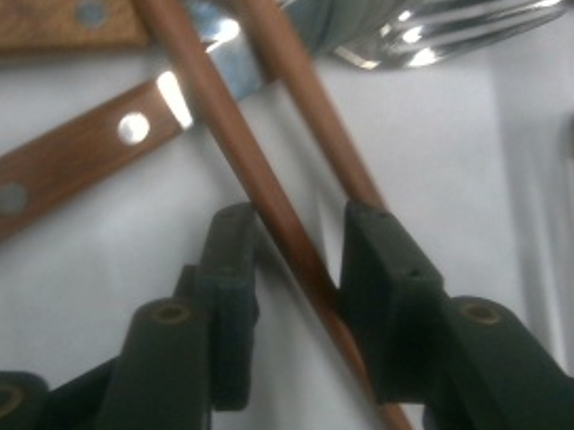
farther from lens, the steel fork at (433, 7) or the wood-handled knife at (5, 203) = The steel fork.
the spot at (391, 253) ↔ the steel fork at (433, 7) distance = 8.1 centimetres.
the spot at (342, 150) distance to camera = 10.2 centimetres.
deeper object, the spot at (39, 36) vs the spot at (374, 146) = The spot at (374, 146).
distance camera to the spot at (269, 108) = 11.4 centimetres.
